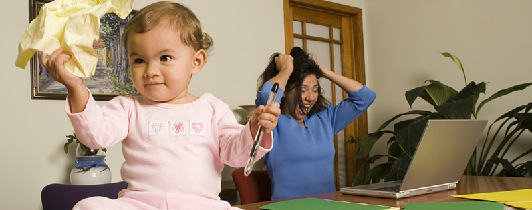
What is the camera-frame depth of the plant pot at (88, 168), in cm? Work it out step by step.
Edge pixels: (70, 172), (111, 172)
Physical size across the view ≈ 23.6 cm
Apparent size = 111 - 70 = 41 px
Focal length ≈ 420 px
Distance from the camera = focal length * physical size / apparent size = 420 * 23.6 / 41 = 241.8 cm
